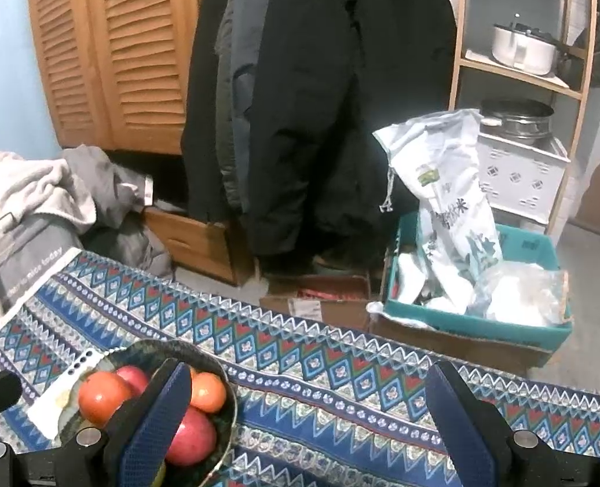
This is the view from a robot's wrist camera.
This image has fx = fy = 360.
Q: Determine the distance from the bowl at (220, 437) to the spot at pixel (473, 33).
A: Straight line: 41 inches.
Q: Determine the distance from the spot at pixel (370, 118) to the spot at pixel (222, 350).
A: Straight line: 18 inches.
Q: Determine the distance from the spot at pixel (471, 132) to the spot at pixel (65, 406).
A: Straight line: 32 inches.
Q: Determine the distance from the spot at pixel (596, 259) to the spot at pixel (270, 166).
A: Straight line: 56 inches.
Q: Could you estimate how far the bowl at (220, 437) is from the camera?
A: Roughly 14 inches from the viewpoint.
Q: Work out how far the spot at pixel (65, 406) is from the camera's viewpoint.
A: It's about 15 inches away.
